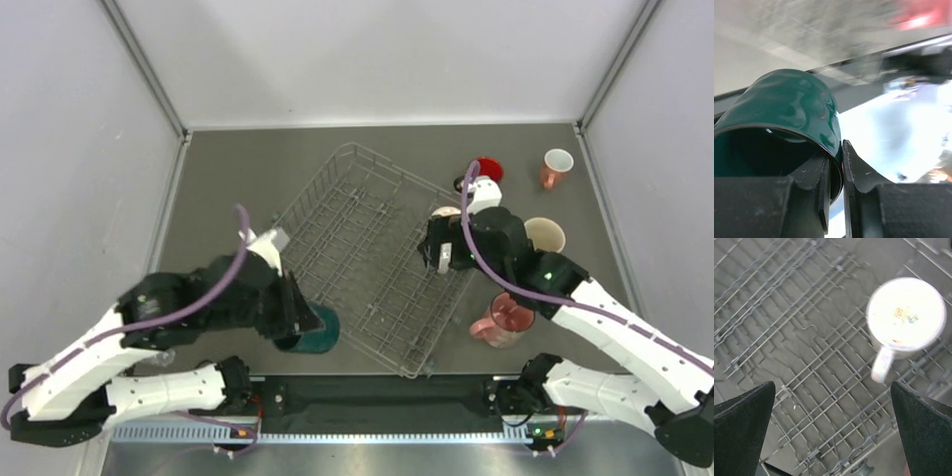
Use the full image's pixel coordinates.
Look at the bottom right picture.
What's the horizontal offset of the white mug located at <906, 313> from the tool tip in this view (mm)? right 82mm
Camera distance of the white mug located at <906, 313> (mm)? ~220mm
